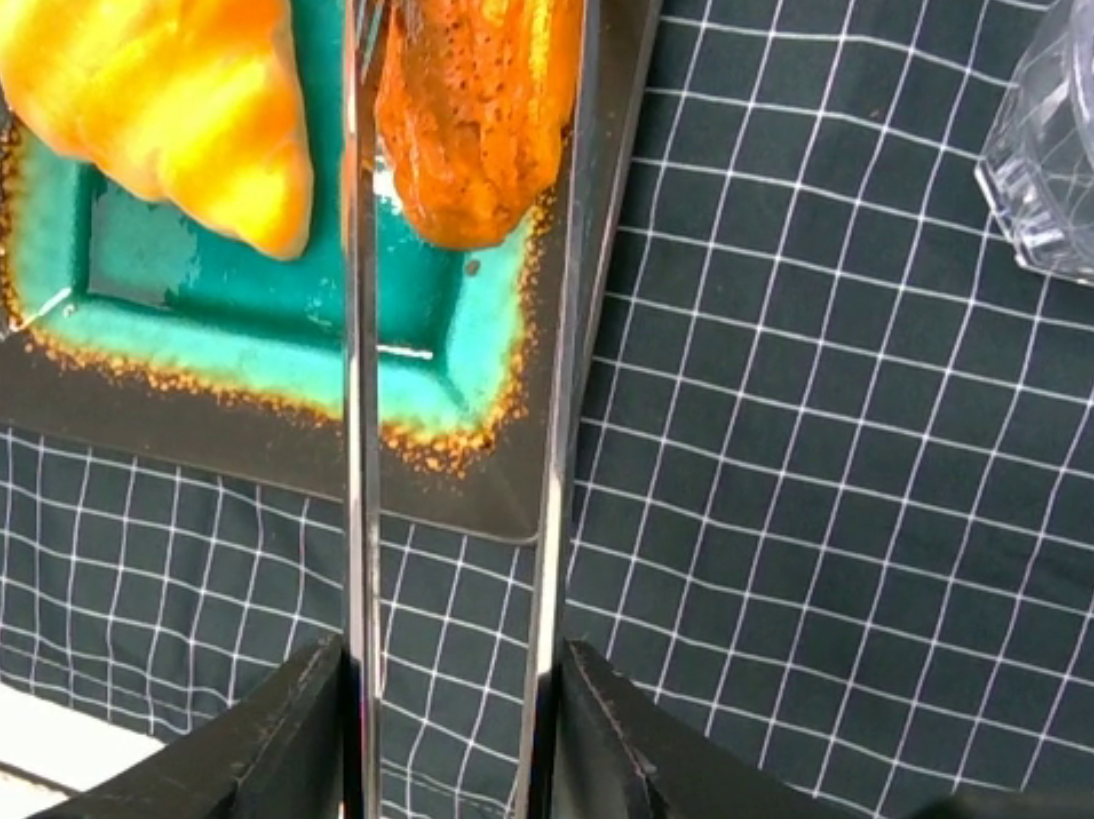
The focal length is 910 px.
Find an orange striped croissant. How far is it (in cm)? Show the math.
Pixel: (168, 88)
Edges: (26, 123), (305, 123)
Size in the image = 305 - 26 = 279 px
True size ≈ 7.3 cm
Distance = focal length × true size / size in the image = 910 × 7.3 / 279 = 23.8 cm
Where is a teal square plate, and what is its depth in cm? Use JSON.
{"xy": [97, 319], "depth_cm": 27.7}
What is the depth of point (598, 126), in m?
0.220
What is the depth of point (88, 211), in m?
0.275
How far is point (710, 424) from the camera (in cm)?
23.7
